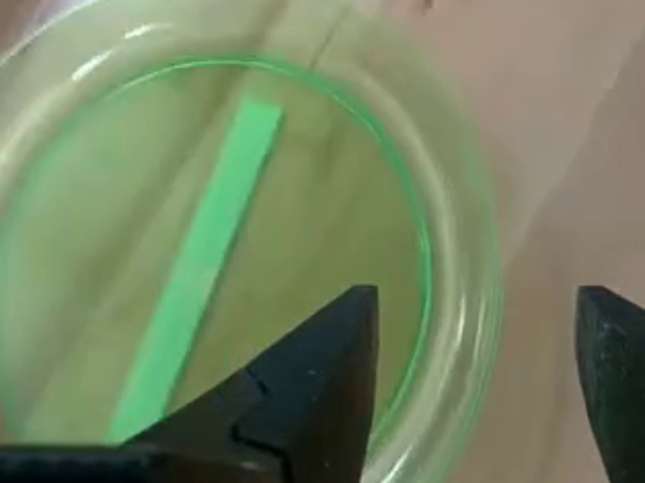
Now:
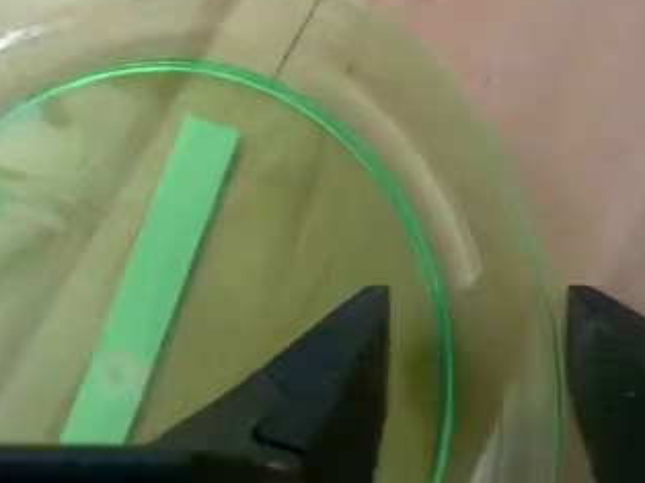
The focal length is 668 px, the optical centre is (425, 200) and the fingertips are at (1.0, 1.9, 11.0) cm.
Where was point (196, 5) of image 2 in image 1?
[250, 17]
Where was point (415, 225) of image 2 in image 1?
[409, 177]
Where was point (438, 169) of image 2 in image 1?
[425, 139]
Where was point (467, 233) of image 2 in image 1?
[445, 185]
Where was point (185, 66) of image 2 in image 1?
[244, 60]
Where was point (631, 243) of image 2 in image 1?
[555, 194]
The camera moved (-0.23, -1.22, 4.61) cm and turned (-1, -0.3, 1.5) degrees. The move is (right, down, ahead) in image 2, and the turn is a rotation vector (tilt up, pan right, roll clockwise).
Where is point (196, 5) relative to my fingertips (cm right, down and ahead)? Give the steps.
In image 1: (250, 17)
Lens distortion: small
Without the rotation = (250, 17) rotated by (1, 0.3, -1.5) degrees = (248, 9)
Parallax in x = 248 − 196 = 52 px
Pixels from centre = 248 − 425 = -177 px
Depth = (focal length × move right − pixels from centre × move ahead) ÷ parallax = (668 × (-0.23) − (-177) × 4.61) ÷ 52 = (-153.64 − (-815.97)) ÷ 52 = 662.33 ÷ 52 = 12.7 cm
Right of the camera = (x − centre x) × depth ÷ focal length = (196 − 425) × 12.7 ÷ 668 = -4.4 cm
Down from the camera = (y − centre y) × depth ÷ focal length = (5 − 200) × 12.7 ÷ 668 = -3.7 cm
Offset = (right, down, depth) − fingertips = (-4.4, -3.7, 12.7) − (1.0, 1.9, 11.0) = (-5.4, -5.6, 1.7) cm
If I closed now, would that point be between the fingertips? no
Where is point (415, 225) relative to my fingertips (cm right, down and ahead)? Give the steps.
In image 1: (409, 177)
Lens distortion: small
Without the rotation = (409, 177) rotated by (1, 0.3, -1.5) degrees = (412, 166)
Parallax in y = 166 − 225 = -59 px
Pixels from centre = 166 − 200 = -34 px
Depth = (focal length × move down − pixels from centre × move ahead) ÷ parallax = (668 × (-1.22) − (-34) × 4.61) ÷ (-59) = (-814.96 − (-156.74)) ÷ (-59) = -658.22 ÷ (-59) = 11.2 cm
Right of the camera = (x − centre x) × depth ÷ focal length = (415 − 425) × 11.2 ÷ 668 = -0.2 cm
Down from the camera = (y − centre y) × depth ÷ focal length = (225 − 200) × 11.2 ÷ 668 = 0.4 cm
Offset = (right, down, depth) − fingertips = (-0.2, 0.4, 11.2) − (1.0, 1.9, 11.0) = (-1.2, -1.5, 0.2) cm
If I closed now, would that point be between the fingertips? maybe
